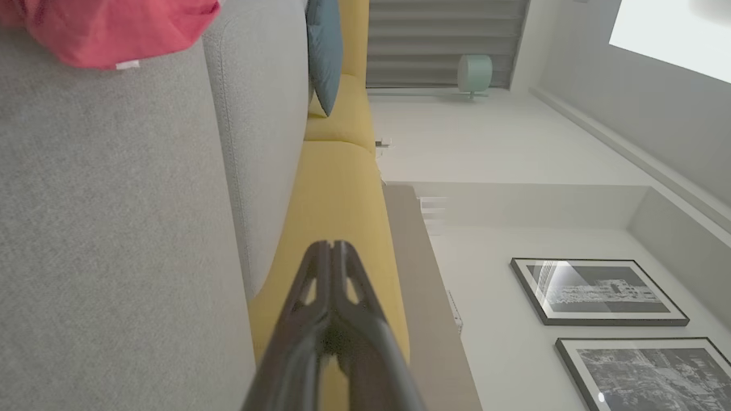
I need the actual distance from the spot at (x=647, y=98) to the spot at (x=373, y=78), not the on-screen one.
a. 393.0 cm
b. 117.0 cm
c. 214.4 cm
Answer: c. 214.4 cm
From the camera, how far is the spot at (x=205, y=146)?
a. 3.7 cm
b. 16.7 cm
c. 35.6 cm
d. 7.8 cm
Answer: c. 35.6 cm
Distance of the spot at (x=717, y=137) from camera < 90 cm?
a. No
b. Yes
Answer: a. No
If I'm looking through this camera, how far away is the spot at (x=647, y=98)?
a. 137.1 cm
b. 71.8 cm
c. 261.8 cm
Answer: c. 261.8 cm
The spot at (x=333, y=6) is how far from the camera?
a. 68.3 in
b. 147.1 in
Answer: a. 68.3 in
